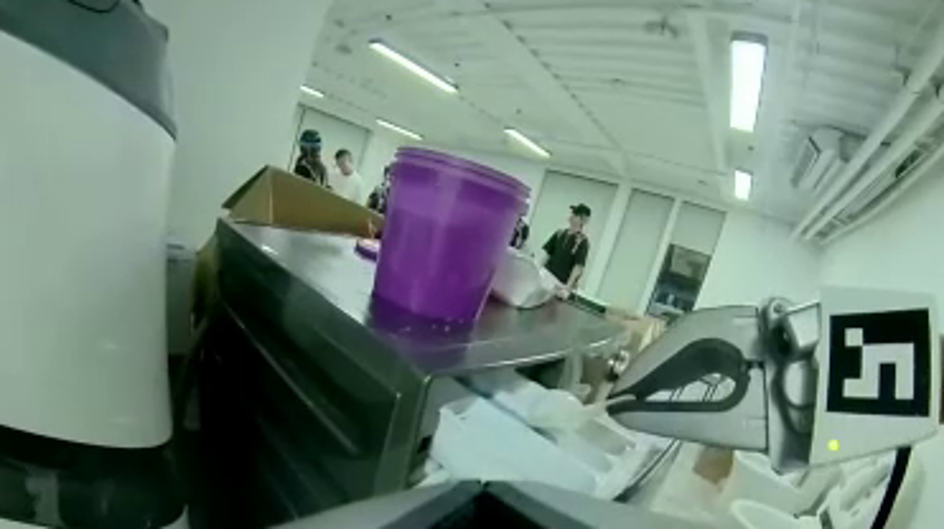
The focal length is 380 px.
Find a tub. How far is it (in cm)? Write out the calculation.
Location: (446, 235)
Opposite edges: (387, 219), (503, 257)
Span in pixels = √((503 − 387)² + (257 − 219)²) = 122 px
Real span ≈ 13.3 cm
Distance = focal length × real span / span in pixels = 380 × 13.3 / 122 = 41.4 cm
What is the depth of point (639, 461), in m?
0.322
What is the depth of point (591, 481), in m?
0.270
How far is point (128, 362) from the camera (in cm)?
24.2
